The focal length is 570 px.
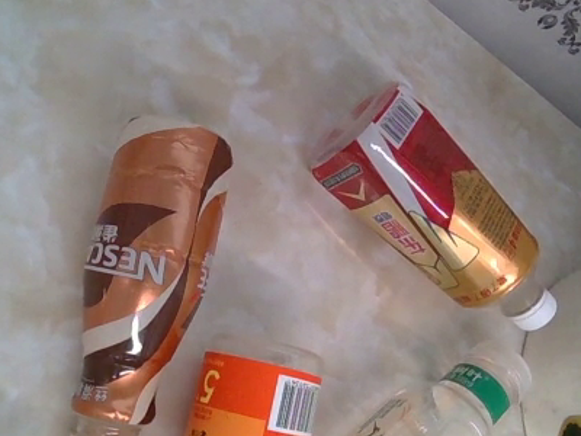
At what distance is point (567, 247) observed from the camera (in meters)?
0.469

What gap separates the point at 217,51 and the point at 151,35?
1.64 inches

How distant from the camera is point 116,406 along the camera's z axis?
24.0cm

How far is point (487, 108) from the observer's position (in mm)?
467

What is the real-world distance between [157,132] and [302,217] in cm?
12.5

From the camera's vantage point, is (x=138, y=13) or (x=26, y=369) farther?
(x=138, y=13)

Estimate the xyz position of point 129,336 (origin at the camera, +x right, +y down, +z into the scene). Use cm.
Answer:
(-6.9, 5.1, 24.1)

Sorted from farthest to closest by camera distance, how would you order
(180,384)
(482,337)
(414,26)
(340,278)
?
(414,26)
(482,337)
(340,278)
(180,384)

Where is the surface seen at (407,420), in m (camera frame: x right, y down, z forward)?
(0.062, 0.107, 0.301)

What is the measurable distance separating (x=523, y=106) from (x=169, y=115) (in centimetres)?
31.4

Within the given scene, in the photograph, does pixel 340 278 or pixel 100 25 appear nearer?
pixel 100 25

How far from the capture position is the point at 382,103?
0.324 meters

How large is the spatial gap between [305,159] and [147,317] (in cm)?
16.5

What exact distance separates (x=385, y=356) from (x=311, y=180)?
4.69 inches

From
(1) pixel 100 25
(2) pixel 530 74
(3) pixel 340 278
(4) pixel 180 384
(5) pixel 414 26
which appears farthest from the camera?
(2) pixel 530 74

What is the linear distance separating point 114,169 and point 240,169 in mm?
97

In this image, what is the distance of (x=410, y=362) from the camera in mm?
365

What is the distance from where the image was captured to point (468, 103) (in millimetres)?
458

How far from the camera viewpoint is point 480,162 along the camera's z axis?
446 millimetres

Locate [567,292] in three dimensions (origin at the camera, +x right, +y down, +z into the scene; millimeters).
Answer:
(201, 55, 421)

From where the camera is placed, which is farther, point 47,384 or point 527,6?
point 527,6

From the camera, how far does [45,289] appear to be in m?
0.272

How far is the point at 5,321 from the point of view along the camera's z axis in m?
0.259
